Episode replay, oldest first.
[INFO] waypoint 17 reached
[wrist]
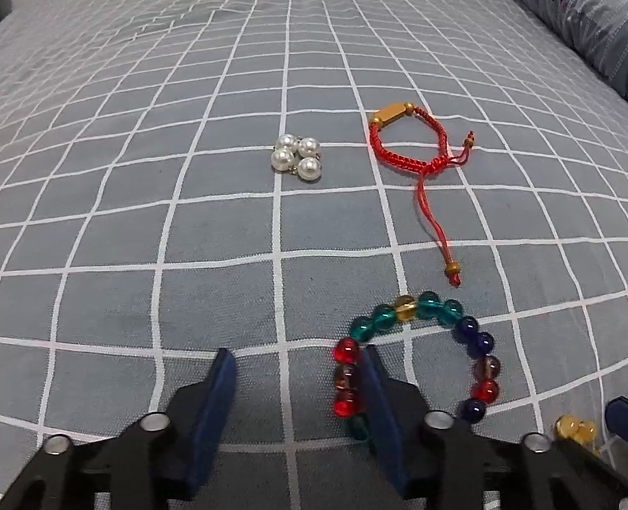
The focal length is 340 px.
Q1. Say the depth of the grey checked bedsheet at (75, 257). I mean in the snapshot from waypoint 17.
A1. ~13.4 cm

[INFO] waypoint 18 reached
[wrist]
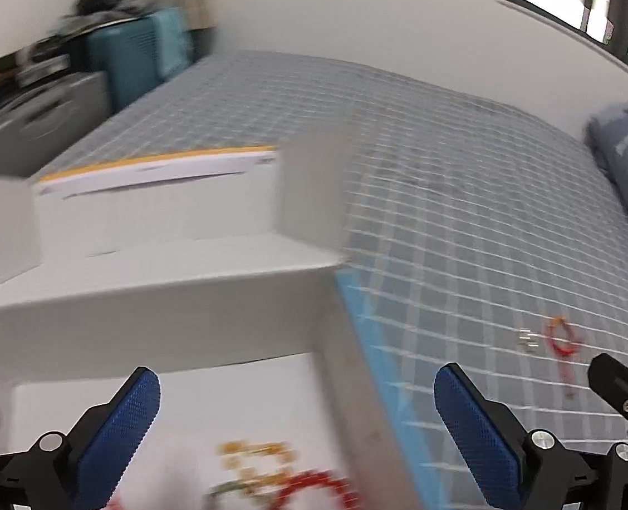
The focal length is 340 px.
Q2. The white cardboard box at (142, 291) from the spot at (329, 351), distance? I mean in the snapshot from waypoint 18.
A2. ~16.2 cm

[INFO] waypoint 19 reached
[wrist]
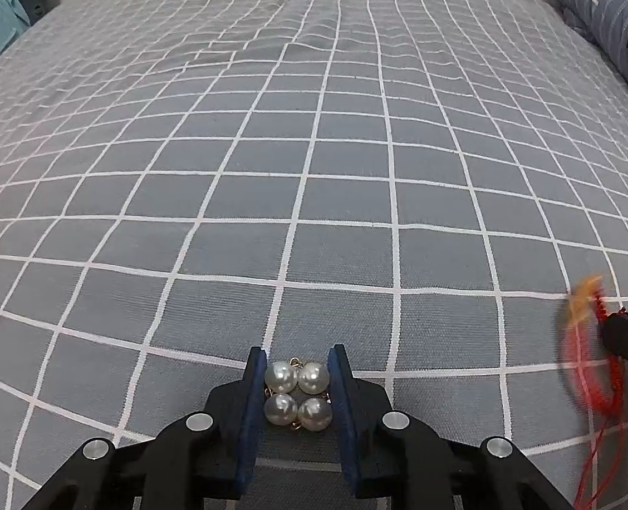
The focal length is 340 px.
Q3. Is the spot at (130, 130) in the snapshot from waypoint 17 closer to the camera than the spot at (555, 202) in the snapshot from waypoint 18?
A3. yes

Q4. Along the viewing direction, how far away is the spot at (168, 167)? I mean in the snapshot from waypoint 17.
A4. ~17.0 cm

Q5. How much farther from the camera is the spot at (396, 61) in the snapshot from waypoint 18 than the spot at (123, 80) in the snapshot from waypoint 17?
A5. 75.9 cm

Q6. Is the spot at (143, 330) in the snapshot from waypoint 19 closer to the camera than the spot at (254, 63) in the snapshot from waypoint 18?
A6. yes

